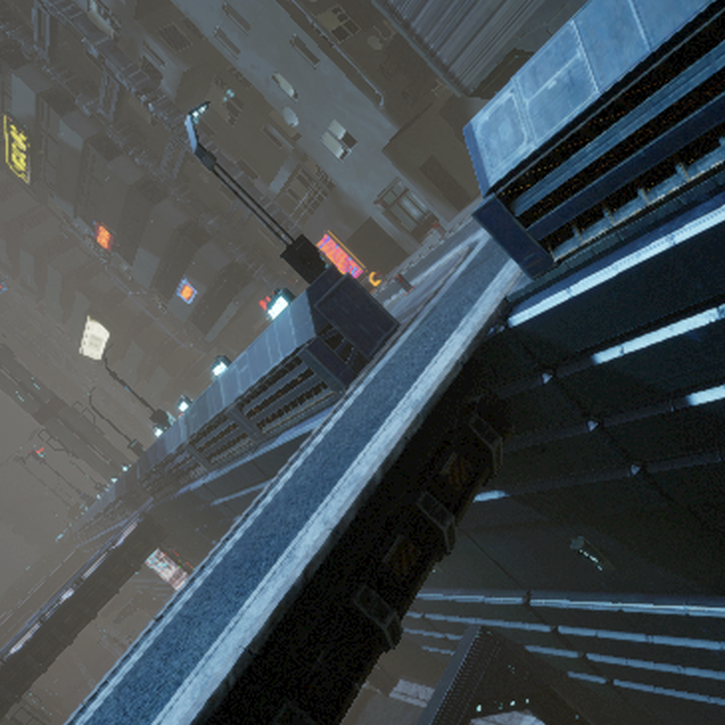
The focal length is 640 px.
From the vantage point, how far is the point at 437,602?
17.8 meters

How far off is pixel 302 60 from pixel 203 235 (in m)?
13.0

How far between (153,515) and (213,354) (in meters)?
26.4

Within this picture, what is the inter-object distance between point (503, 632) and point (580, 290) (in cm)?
1216

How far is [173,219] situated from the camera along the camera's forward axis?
33.7 metres

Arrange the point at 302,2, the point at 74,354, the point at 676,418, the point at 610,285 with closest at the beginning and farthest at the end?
the point at 610,285
the point at 676,418
the point at 302,2
the point at 74,354

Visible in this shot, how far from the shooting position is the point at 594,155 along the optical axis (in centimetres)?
608

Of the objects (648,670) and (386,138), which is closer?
(648,670)

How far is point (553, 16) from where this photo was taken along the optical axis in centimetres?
1558

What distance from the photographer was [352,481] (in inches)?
294

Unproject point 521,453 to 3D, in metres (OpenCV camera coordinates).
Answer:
(2.56, 1.41, 10.02)

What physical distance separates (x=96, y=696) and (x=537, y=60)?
9913 millimetres

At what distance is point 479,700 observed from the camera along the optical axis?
16.5 meters

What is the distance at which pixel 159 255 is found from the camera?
3685 cm

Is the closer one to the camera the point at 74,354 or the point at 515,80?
the point at 515,80

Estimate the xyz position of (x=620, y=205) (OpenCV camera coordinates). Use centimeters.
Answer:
(280, -171, 643)

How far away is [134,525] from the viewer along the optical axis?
34865mm

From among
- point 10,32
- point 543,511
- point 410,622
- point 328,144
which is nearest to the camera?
point 543,511

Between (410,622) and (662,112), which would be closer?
(662,112)

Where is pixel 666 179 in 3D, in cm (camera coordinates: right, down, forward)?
(302, -182, 582)

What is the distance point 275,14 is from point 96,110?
13.2 metres

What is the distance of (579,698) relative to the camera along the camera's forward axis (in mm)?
17144

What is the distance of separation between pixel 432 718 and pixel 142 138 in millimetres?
30728
